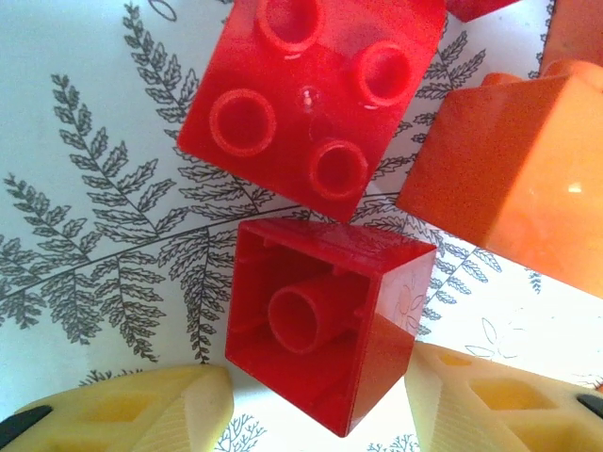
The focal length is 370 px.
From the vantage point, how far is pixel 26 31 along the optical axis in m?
0.063

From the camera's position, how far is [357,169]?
0.059 meters

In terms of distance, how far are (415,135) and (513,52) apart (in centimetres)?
2.9

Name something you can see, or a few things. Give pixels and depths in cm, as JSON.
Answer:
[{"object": "upturned red brick", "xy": [320, 324], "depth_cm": 6.4}]

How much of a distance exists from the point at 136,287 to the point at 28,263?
0.021 m

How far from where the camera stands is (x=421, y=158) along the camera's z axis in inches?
3.23

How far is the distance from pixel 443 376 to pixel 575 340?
7.0 cm

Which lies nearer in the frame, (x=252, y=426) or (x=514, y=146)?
(x=514, y=146)

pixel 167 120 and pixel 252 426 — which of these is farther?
pixel 252 426

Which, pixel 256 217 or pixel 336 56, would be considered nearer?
pixel 336 56

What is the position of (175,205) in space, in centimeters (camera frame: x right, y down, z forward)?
(-2.7, -0.4, 7.6)

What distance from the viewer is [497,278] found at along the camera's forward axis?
0.327 feet

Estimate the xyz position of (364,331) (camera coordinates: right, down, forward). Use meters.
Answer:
(0.010, 0.018, 0.061)

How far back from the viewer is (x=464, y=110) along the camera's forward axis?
0.074 m

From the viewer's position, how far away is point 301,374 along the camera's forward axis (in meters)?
0.073

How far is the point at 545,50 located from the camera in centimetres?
8.4

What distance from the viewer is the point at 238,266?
0.072m
